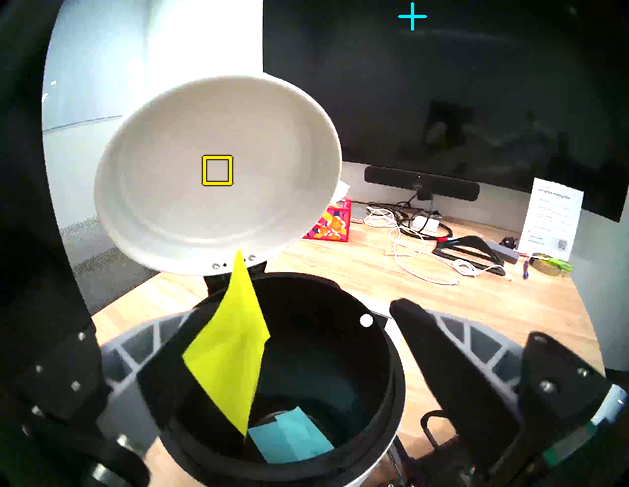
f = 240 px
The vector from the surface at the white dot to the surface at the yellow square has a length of 6.6 inches.
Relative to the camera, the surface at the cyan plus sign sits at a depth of 28.0 inches.
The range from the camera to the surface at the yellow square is 7.3 inches.
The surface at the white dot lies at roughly 7.2 inches from the camera.
